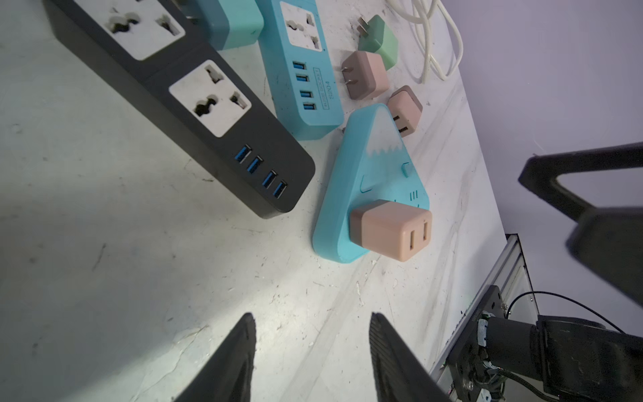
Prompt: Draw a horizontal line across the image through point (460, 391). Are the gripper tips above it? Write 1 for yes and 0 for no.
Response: 1.

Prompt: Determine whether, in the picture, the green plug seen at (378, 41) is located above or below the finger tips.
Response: In the picture, the green plug seen at (378, 41) is above the finger tips.

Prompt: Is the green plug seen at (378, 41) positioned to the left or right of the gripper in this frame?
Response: Right, as far as I can tell.

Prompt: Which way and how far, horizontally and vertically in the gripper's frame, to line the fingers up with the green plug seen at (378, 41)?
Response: Move 3.0 inches right and 4.8 inches up.

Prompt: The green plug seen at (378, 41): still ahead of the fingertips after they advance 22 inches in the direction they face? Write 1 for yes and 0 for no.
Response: 0

